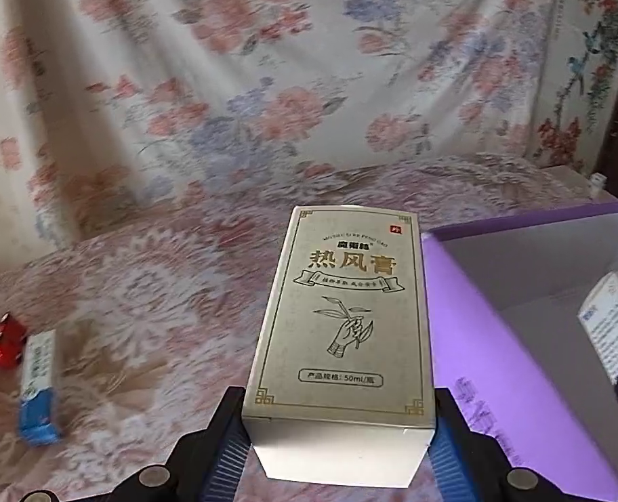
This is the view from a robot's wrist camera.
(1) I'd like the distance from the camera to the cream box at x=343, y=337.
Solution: 0.117 metres
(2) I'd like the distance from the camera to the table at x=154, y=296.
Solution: 0.413 metres
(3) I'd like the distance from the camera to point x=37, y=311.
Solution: 0.394 metres
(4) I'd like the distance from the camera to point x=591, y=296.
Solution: 0.175 metres
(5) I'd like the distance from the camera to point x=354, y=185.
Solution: 0.589 metres
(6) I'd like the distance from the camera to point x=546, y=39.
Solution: 0.903 metres
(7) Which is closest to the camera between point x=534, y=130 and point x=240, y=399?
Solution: Point x=240, y=399
